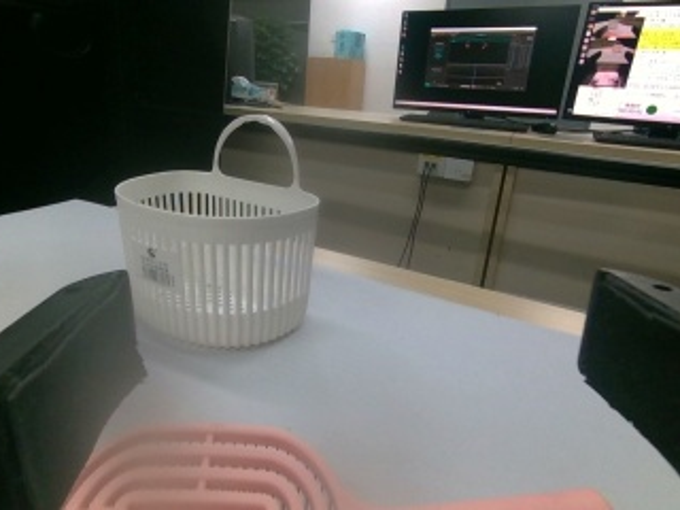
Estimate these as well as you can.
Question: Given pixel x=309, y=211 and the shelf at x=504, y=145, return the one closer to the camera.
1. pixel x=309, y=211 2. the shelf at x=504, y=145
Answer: 1. pixel x=309, y=211

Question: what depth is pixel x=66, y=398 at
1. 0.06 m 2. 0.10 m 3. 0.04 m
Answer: 1. 0.06 m

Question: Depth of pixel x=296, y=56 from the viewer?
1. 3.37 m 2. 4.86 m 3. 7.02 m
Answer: 1. 3.37 m

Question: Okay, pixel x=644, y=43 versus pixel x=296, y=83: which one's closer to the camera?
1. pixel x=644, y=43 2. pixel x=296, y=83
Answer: 1. pixel x=644, y=43

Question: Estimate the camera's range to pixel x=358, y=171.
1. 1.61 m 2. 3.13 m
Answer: 1. 1.61 m

